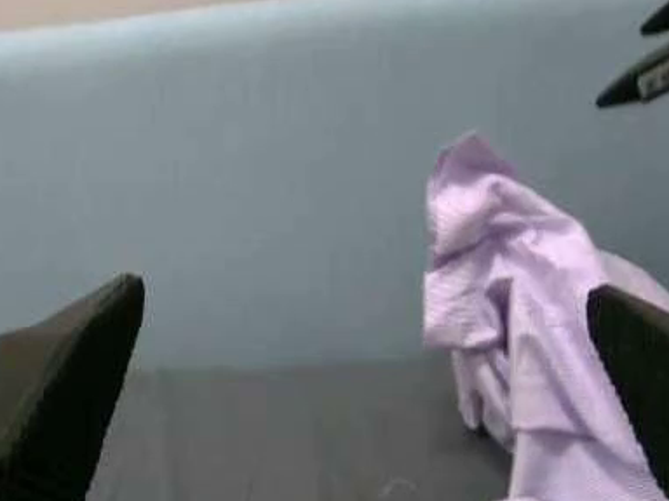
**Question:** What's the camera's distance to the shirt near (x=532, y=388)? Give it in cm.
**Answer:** About 45.1 centimeters from the camera.

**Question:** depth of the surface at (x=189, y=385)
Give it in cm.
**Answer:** Approximately 72.5 centimeters.

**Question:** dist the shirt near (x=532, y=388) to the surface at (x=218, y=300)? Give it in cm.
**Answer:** It comes to 48.4 centimeters.

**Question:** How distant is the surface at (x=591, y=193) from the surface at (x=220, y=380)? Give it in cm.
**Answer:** It's about 51.9 centimeters.

